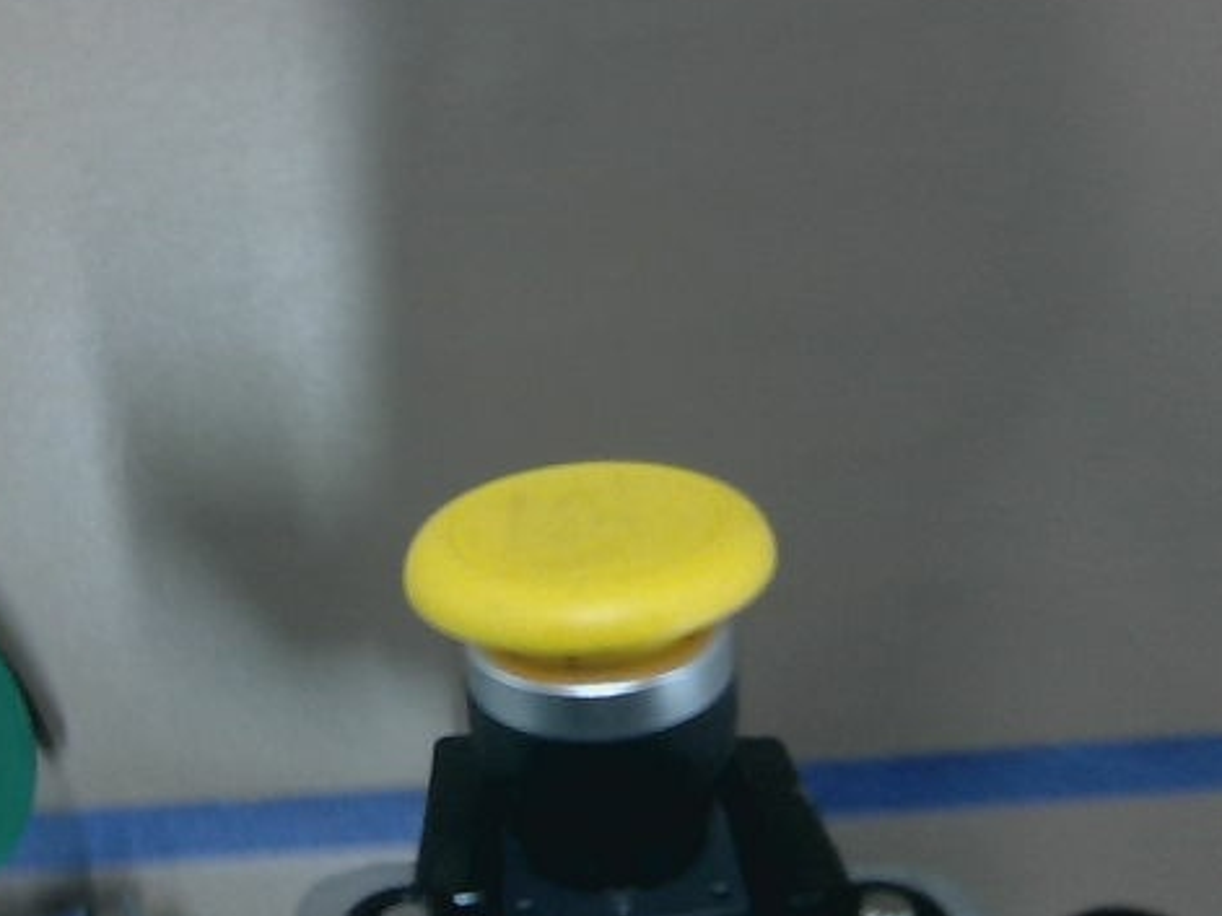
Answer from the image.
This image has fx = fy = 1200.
For the yellow-capped button at (x=577, y=559), the width is 42 mm.
The photo places the yellow-capped button at (x=577, y=559) at a depth of 135 mm.
